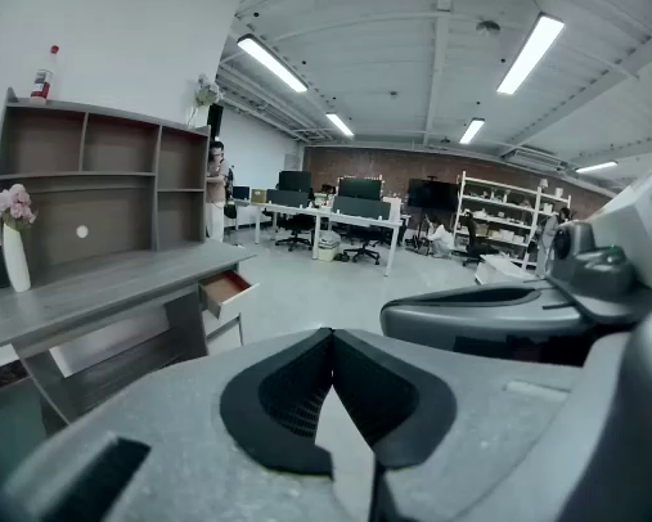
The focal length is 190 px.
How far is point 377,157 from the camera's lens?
484.3 cm

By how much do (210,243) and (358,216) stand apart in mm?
2063

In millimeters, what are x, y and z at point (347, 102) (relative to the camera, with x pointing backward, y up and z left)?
(-2976, 3046, -408)

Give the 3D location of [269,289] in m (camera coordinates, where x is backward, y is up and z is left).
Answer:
(-2.036, -0.314, 0.599)

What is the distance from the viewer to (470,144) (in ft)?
12.02

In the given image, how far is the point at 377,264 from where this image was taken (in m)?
3.18

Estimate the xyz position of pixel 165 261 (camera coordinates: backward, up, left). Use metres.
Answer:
(-0.657, -0.021, 0.642)

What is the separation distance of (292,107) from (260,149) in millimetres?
1440

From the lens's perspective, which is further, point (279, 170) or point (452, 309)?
point (279, 170)

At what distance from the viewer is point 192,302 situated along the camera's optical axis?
72.5 centimetres

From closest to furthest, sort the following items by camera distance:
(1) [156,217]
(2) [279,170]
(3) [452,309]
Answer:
(3) [452,309] → (1) [156,217] → (2) [279,170]

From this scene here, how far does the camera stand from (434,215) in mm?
4590

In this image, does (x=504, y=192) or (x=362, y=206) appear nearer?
(x=362, y=206)

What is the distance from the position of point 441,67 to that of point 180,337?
3276mm

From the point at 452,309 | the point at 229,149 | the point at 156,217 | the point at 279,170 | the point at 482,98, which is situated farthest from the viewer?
the point at 279,170

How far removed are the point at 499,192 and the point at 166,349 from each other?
6.25 meters

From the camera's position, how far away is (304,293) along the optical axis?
6.785 ft

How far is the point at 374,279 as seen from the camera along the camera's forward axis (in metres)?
2.60

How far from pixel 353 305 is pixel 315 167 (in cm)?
492.7

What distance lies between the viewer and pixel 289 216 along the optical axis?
3689mm

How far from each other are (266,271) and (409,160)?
15.346 feet

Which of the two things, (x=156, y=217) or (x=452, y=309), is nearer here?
(x=452, y=309)

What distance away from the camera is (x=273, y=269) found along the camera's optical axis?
255.7 cm
